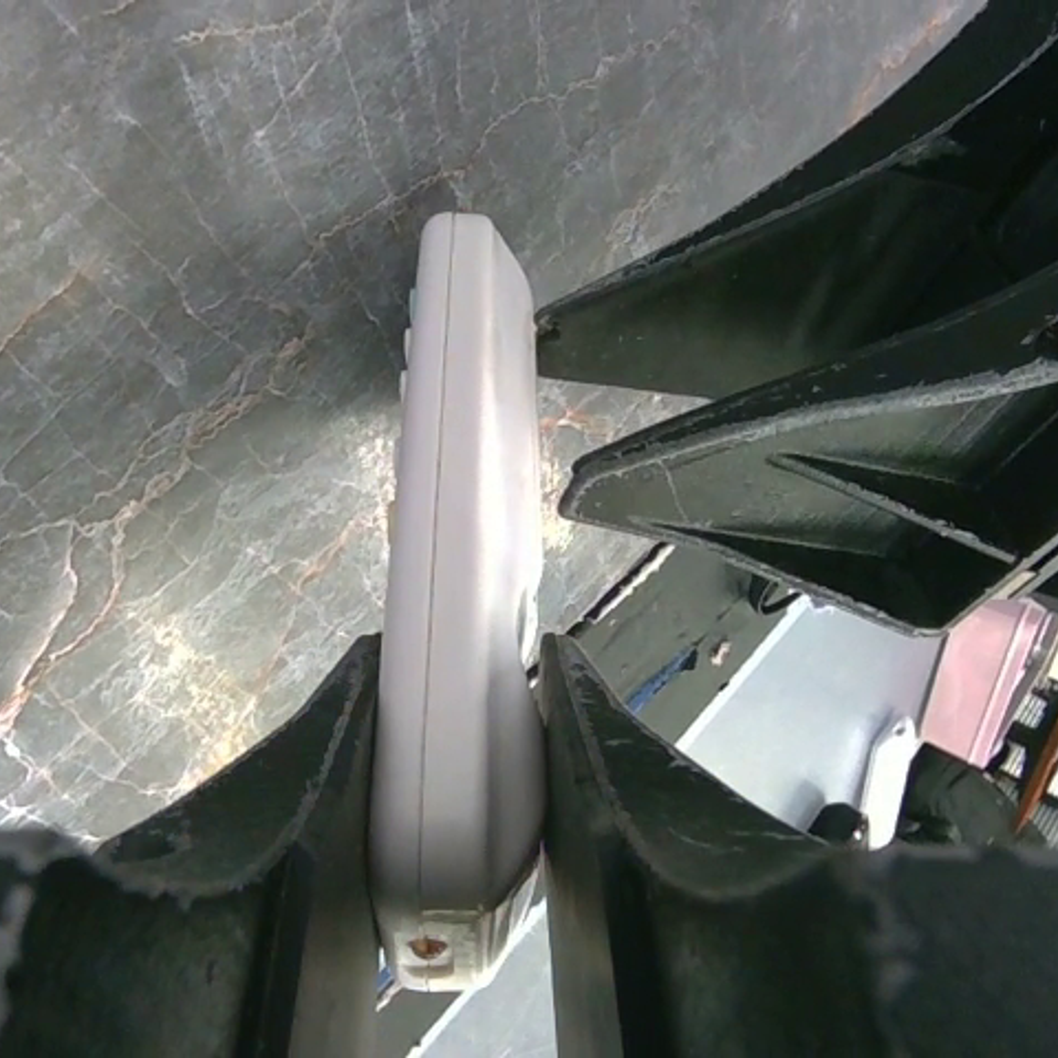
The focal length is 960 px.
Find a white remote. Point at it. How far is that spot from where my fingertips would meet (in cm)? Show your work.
Where the fingertips would meet: pixel (463, 651), depth ~ 14.9 cm
White remote: pixel (457, 783), depth ~ 10.6 cm
Forward = object depth - fingertip depth = 10.6 - 14.9 = -4.3 cm
Right of the fingertips ~ 0.0 cm
Down from the fingertips ~ 0.9 cm
Total distance = sqrt(forward**2 + right**2 + down**2) = sqrt((-4.3)**2 + 0.0**2 + 0.9**2) = 4.4 cm
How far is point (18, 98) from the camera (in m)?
0.130
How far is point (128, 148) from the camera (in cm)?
14.4
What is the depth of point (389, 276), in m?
0.193
